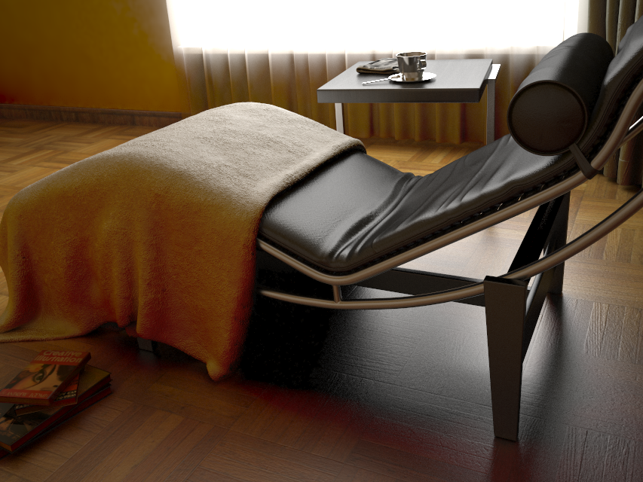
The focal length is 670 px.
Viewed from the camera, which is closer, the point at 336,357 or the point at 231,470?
the point at 231,470

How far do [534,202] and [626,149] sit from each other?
1509 millimetres

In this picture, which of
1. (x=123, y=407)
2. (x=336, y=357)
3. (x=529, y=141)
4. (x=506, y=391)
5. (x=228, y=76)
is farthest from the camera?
(x=228, y=76)

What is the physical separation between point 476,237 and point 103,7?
2741 millimetres

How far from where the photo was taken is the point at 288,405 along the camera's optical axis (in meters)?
1.48

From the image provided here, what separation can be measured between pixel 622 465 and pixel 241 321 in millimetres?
802

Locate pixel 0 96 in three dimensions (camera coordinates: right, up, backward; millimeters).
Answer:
(-2176, 978, -4478)

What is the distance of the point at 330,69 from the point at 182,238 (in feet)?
6.22

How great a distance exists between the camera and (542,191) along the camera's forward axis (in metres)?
1.12

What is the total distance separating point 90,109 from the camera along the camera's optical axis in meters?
4.14

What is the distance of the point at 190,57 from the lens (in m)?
3.53

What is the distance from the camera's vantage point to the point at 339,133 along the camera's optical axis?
188 centimetres

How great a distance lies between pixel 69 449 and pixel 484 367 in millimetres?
907

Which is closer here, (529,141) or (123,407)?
(529,141)

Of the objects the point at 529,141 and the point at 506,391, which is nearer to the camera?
the point at 529,141

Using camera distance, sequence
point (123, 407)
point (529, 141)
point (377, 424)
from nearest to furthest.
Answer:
1. point (529, 141)
2. point (377, 424)
3. point (123, 407)

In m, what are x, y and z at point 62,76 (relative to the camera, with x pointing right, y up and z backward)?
(-1.63, 1.04, -4.15)

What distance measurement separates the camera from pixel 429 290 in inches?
64.6

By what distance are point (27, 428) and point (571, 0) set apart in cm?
241

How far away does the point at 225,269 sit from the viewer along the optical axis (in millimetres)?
1467

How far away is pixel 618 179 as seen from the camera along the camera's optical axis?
2.48 metres

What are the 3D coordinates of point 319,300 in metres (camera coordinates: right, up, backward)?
(0.00, -0.13, -1.44)

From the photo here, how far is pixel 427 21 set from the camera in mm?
2918
